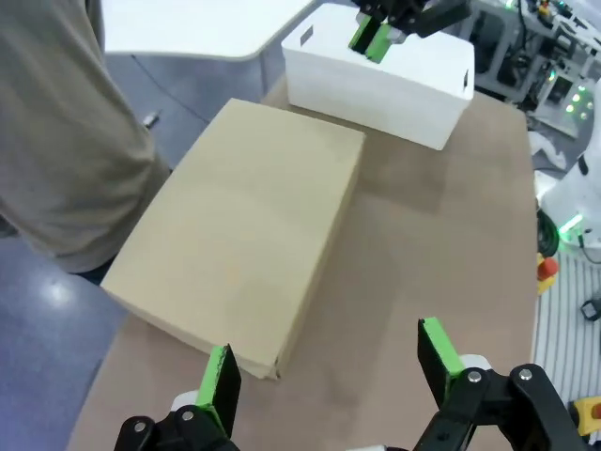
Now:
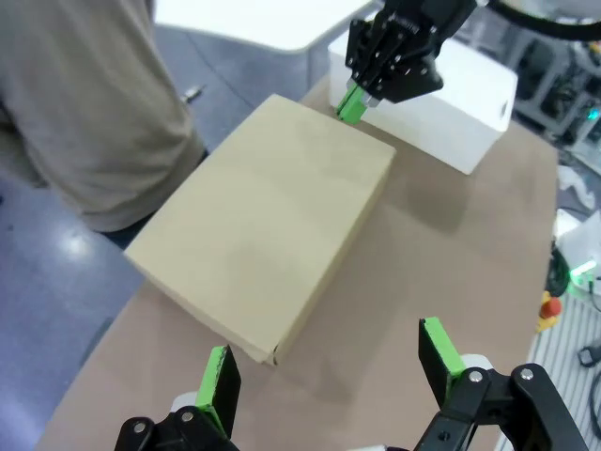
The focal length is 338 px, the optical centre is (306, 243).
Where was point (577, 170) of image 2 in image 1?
[544, 133]
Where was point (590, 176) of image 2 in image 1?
[557, 136]
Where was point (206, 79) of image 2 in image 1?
[161, 104]
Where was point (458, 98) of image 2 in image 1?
[421, 74]
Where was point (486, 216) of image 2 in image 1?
[467, 189]
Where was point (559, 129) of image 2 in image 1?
[519, 96]
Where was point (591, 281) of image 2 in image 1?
[580, 235]
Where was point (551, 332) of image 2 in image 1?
[550, 292]
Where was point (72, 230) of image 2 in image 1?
[51, 277]
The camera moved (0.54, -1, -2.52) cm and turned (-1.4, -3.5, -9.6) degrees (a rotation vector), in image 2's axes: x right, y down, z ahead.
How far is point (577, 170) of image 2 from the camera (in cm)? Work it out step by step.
In image 1: (544, 133)
Lens distortion: too large to triangulate
Depth ≈ 210.5 cm
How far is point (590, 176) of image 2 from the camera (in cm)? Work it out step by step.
In image 1: (557, 136)
Lens distortion: too large to triangulate
Depth ≈ 209.9 cm
